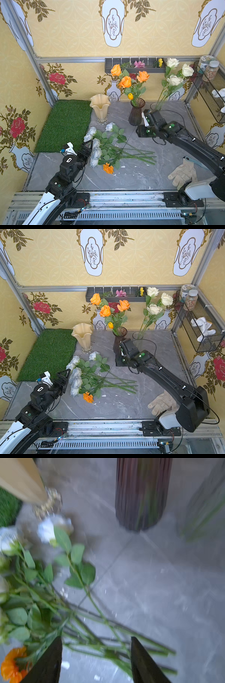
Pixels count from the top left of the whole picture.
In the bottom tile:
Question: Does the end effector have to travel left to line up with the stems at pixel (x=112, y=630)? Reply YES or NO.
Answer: NO

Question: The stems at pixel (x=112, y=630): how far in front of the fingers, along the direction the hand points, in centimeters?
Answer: 12.9

